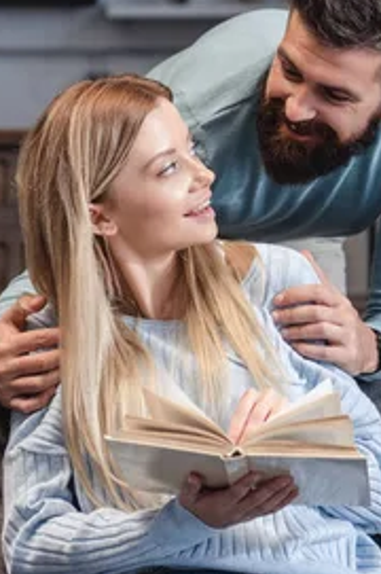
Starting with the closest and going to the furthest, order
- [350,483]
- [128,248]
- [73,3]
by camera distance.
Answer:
[350,483]
[128,248]
[73,3]

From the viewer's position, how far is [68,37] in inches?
262

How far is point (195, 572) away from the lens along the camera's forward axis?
7.15 ft

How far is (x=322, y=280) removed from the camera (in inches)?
96.7

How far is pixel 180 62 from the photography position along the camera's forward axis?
2.84 metres

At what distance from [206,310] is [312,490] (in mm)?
408

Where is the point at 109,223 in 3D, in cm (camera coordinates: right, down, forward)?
(-10, -8, 226)

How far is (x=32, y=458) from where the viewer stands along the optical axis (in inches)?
88.5

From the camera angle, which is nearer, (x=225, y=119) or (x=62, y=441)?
(x=62, y=441)

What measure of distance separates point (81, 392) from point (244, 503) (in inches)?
11.8

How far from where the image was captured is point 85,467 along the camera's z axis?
7.20 ft

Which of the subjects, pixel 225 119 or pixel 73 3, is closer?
pixel 225 119

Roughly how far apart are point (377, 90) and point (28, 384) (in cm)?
66

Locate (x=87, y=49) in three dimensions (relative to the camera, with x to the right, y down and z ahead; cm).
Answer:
(-39, -90, 666)

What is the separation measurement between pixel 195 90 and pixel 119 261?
50 centimetres

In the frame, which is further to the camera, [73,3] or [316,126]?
[73,3]

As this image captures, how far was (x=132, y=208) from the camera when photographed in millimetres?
2249

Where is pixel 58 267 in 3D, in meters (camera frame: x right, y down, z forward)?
(-0.17, -0.02, 2.25)

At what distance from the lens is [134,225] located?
2256 mm

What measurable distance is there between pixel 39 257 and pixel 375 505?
54 centimetres

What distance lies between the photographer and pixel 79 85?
89.4 inches

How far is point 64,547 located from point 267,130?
73 centimetres

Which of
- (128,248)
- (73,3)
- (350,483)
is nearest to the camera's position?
(350,483)
